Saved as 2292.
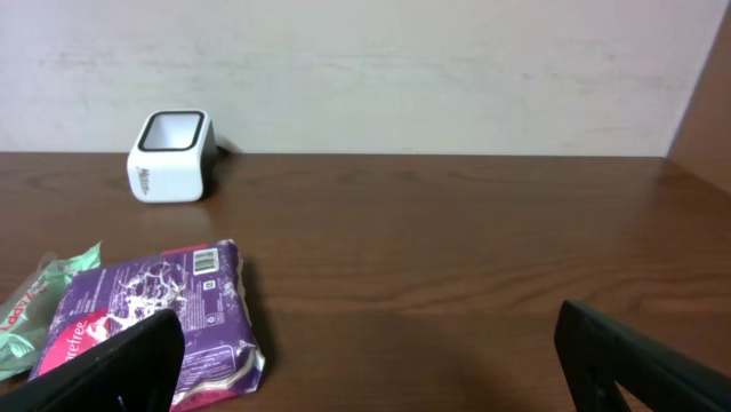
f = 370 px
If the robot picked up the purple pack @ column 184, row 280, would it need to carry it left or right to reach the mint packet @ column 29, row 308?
Left.
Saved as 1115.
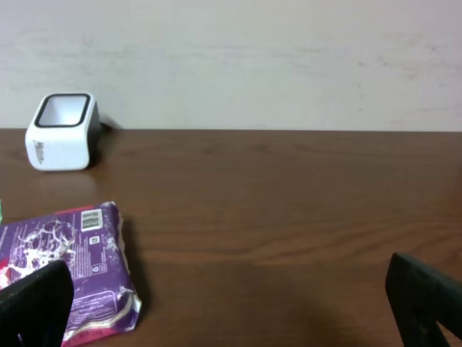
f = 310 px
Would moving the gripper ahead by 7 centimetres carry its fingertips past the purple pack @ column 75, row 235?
No.
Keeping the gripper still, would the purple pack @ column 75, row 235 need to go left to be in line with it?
No.
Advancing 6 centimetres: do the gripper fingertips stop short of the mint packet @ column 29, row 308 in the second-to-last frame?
Yes.
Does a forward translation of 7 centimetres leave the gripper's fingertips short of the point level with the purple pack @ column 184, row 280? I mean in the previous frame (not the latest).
Yes.
